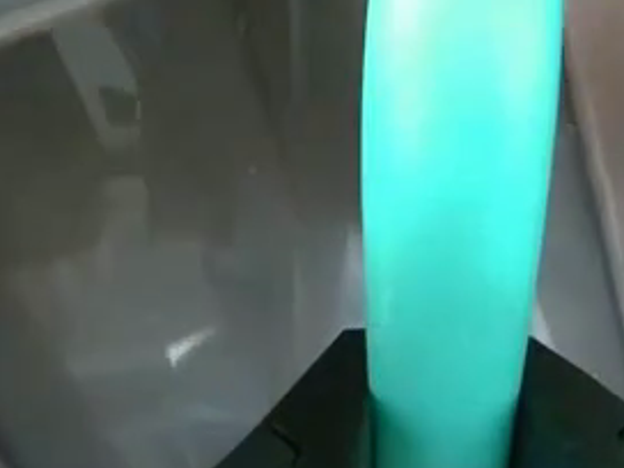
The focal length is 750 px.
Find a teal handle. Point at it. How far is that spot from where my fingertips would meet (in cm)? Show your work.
Where the fingertips would meet: at (419, 357), depth ~ 11.0 cm
Teal handle: at (464, 26), depth ~ 6.1 cm
Forward = object depth - fingertip depth = 6.1 - 11.0 = -4.9 cm
Right of the fingertips ~ -0.1 cm
Down from the fingertips ~ -3.6 cm
Total distance = sqrt(forward**2 + right**2 + down**2) = sqrt((-4.9)**2 + (-0.1)**2 + (-3.6)**2) = 6.1 cm
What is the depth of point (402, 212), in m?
0.069
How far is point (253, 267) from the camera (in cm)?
13.4
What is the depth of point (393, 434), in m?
0.078
